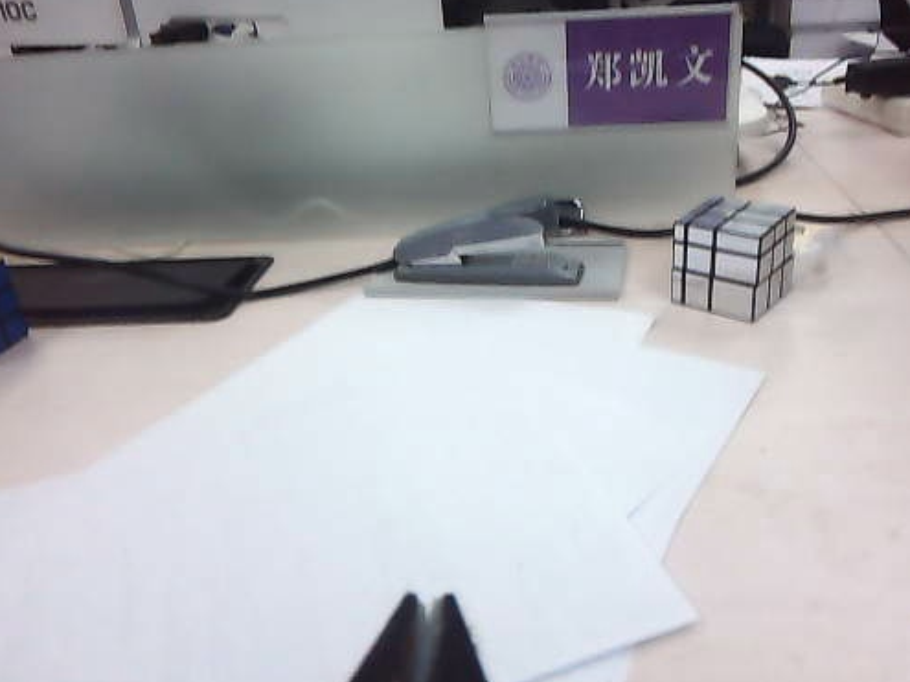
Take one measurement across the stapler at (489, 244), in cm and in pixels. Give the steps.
Physical size ~ 5.4 cm
Edge pixels: (489, 210), (489, 284)
Apparent size = 284 - 210 = 74 px
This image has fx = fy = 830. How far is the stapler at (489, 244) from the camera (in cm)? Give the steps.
Distance = focal length * physical size / apparent size = 830 * 5.4 / 74 = 60.6 cm
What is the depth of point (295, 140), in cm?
68.0
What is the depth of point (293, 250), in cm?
68.3
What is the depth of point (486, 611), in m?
0.32
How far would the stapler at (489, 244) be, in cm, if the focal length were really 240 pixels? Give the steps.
Distance = focal length * physical size / apparent size = 240 * 5.4 / 74 = 17.5 cm
